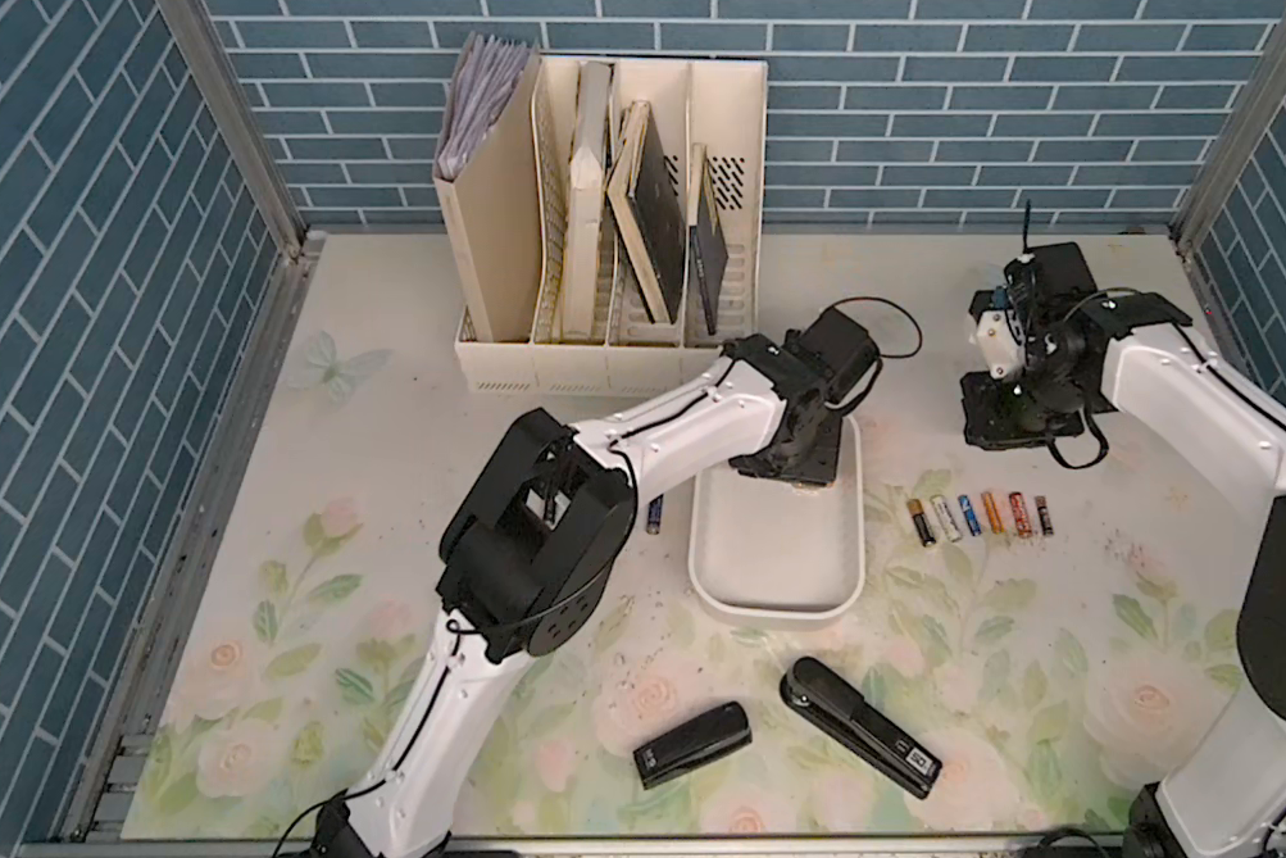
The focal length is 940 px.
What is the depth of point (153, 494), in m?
0.963
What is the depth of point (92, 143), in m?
0.876
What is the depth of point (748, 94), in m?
1.042
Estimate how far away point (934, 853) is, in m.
0.788
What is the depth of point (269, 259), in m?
1.251
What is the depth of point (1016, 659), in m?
0.883
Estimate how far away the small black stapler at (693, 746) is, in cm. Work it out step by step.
Physical size ≈ 10.6 cm
Edge pixels: (636, 774), (750, 717)
Size in the image = √((750 − 636)² + (774 − 717)²) = 127 px
Distance = focal length × physical size / size in the image = 940 × 10.6 / 127 = 78.5 cm
